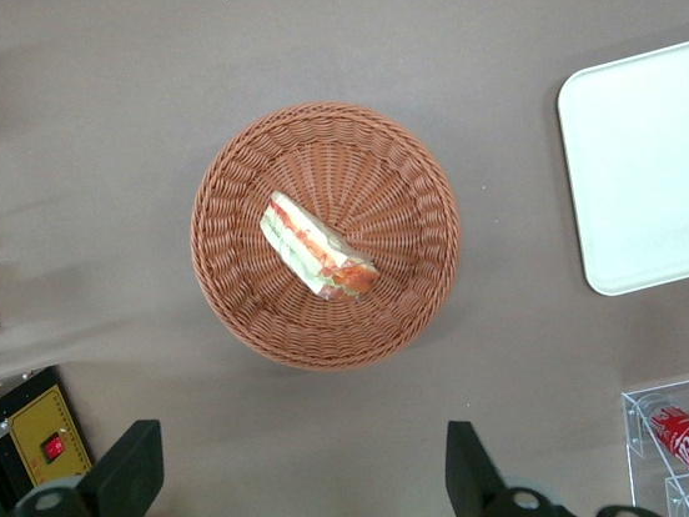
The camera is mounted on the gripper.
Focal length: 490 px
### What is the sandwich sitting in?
The sandwich is in the wicker basket.

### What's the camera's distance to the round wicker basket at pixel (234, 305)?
0.553 m

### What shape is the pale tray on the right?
It looks rectangular with rounded corners.

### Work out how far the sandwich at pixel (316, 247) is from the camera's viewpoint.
0.475 m

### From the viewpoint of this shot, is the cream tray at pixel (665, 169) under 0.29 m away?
no

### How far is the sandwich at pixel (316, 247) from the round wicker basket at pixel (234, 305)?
0.141 m

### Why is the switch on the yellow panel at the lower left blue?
The switch on the yellow panel is actually red, not blue.

